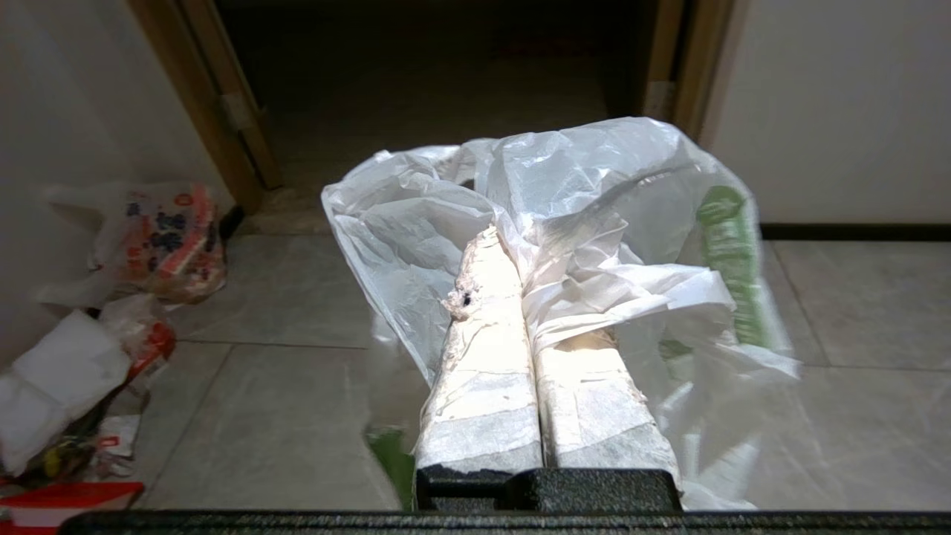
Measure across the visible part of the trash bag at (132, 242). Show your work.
Physical size ≈ 24.5 cm
Endpoints: (132, 184), (132, 293)
Size in pixels = 293 − 184 = 109 px
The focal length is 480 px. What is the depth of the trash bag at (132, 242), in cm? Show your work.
Depth = focal length × physical size ÷ size in pixels = 480 × 24.5 ÷ 109 = 107.9 cm
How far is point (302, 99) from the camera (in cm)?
194.6
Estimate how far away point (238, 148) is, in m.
1.33
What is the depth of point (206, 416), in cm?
92.9
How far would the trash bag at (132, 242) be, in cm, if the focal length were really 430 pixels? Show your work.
Depth = focal length × physical size ÷ size in pixels = 430 × 24.5 ÷ 109 = 96.7 cm
